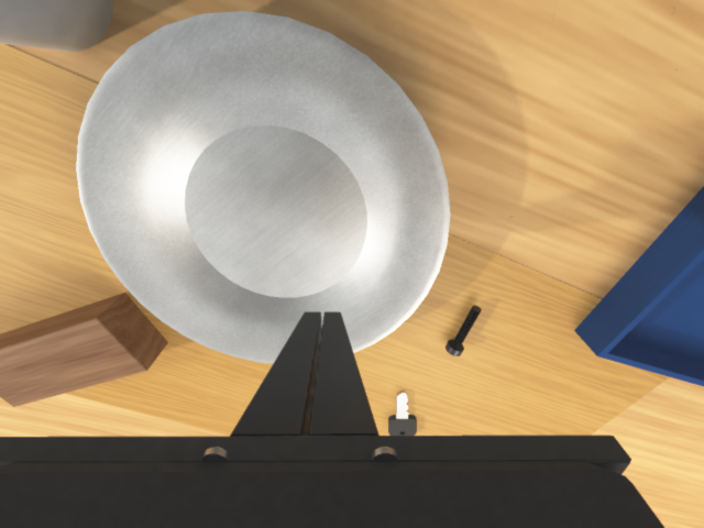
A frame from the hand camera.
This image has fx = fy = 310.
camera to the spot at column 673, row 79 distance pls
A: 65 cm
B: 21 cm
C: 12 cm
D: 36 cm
C: 12 cm
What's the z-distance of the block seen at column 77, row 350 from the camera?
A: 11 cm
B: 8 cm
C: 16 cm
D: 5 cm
C: 16 cm
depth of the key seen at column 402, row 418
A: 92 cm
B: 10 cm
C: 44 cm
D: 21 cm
D: 21 cm
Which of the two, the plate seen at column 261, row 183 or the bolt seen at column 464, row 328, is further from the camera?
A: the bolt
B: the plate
A: the bolt
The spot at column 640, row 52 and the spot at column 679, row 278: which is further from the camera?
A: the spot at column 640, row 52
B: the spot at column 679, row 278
B: the spot at column 679, row 278
